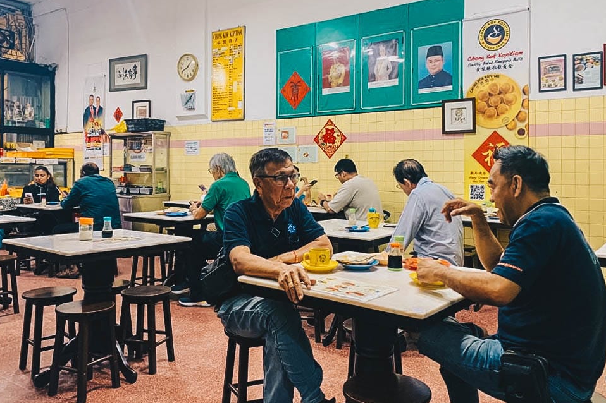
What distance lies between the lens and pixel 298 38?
24.0ft

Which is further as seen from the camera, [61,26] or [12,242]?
[61,26]

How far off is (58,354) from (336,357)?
1.84 meters

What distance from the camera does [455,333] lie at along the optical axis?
1989mm

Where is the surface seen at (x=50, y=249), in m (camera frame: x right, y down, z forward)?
(-1.61, 0.30, 3.24)

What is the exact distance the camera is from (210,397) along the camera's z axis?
9.92ft

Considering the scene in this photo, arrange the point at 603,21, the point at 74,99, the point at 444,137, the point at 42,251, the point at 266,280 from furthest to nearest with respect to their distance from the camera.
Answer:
1. the point at 74,99
2. the point at 444,137
3. the point at 603,21
4. the point at 42,251
5. the point at 266,280

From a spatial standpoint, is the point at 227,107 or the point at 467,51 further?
the point at 227,107

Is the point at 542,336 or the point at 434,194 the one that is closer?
the point at 542,336

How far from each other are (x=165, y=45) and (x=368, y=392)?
8134mm

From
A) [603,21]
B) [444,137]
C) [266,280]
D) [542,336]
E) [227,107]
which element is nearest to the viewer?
[542,336]

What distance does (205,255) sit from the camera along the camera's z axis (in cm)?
549

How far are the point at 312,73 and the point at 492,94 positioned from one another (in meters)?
2.58

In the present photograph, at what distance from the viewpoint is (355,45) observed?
6.80 meters

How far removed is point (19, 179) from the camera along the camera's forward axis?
940 cm

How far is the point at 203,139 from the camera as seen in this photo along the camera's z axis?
27.9 ft

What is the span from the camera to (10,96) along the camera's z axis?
34.7 ft

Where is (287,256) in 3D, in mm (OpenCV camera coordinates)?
(-78, 277, 2549)

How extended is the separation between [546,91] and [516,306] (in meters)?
4.40

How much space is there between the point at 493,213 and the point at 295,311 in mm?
3755

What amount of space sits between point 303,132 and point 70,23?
6323 mm

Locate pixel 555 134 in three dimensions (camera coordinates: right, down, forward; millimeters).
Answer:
(2776, -735, 5456)

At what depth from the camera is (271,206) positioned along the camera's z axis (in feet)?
8.76
